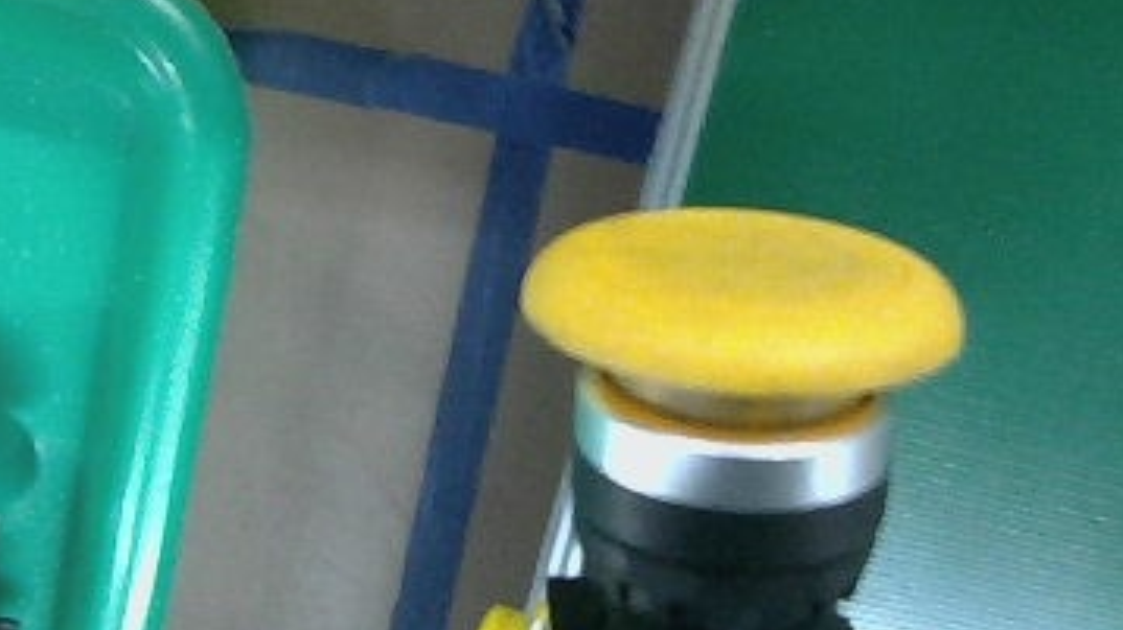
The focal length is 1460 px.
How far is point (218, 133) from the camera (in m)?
0.215
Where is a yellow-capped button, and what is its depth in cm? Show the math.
Position in the image: (723, 302)
Opposite edges: (525, 289), (960, 320)
Size in the image = sqrt((960 - 525)**2 + (320 - 289)**2) = 436 px
Physical size ~ 4.3 cm
Depth = focal length * physical size / size in the image = 1460 * 4.3 / 436 = 14.4 cm
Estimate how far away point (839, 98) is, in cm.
18.0
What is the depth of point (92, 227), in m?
0.241
